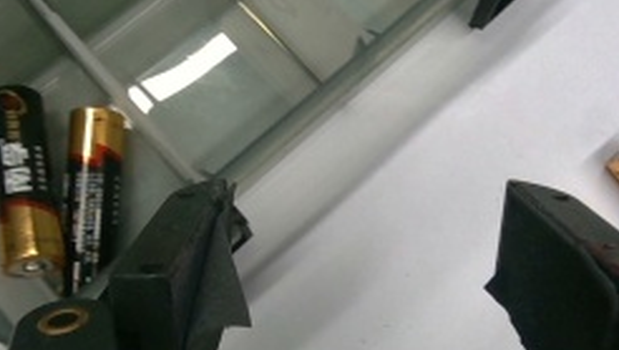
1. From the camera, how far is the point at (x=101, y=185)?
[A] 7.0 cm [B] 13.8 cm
B
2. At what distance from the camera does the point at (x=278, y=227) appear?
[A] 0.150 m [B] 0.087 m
A
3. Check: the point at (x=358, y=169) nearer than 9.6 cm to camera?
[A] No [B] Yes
A
